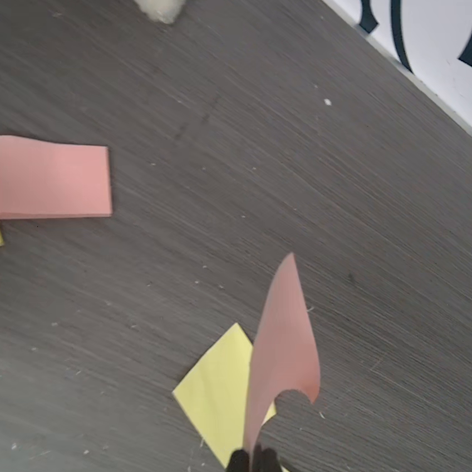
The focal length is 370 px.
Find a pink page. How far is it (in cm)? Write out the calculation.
Position in the image: (50, 179)
Edge pixels: (49, 142), (51, 217)
Apparent span = √((51 - 49)² + (217 - 142)²) = 75 px
Real span ≈ 5.1 cm
Depth = focal length · real span / apparent span = 370 · 5.1 / 75 = 25.2 cm
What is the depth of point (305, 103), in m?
0.393
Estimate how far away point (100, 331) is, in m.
0.279
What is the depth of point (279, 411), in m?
0.323
